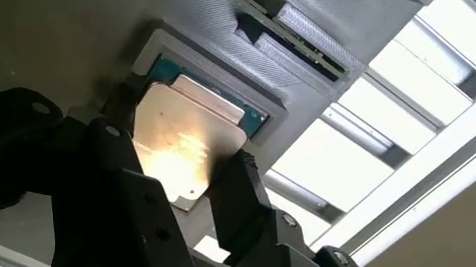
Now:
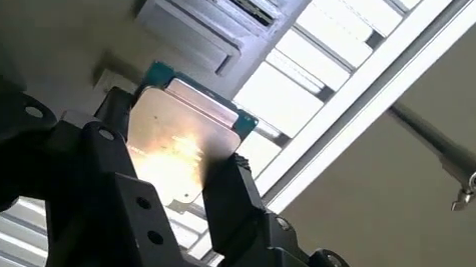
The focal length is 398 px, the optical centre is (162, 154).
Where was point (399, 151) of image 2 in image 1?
hidden
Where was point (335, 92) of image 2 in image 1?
[411, 155]
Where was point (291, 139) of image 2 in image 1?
[344, 213]
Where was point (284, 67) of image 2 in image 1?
[342, 124]
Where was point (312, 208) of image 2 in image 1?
hidden
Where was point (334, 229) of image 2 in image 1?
hidden
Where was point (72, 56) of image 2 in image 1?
hidden
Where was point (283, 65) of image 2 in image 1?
[341, 121]
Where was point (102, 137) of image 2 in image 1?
on the gripper
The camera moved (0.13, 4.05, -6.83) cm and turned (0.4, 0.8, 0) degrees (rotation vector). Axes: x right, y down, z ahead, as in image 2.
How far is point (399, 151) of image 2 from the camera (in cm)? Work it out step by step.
In image 1: hidden, so can't triangulate
Depth by eye ≈ 123.9 cm
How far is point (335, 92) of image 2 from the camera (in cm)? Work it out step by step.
In image 1: (411, 155)
Lens distortion: small
Without the rotation = (411, 155) rotated by (-0.4, -0.8, 0) degrees = (403, 158)
Disparity in x = 403 - 335 = 68 px
Pixels from centre = 403 - 162 = 241 px
Depth = (focal length · move right - pixels from centre · move ahead) / disparity = (398 · 0.13 - 241 · (-6.83)) / 68 = (51.74 - (-1646.03)) / 68 = 1697.77 / 68 = 25.0 cm
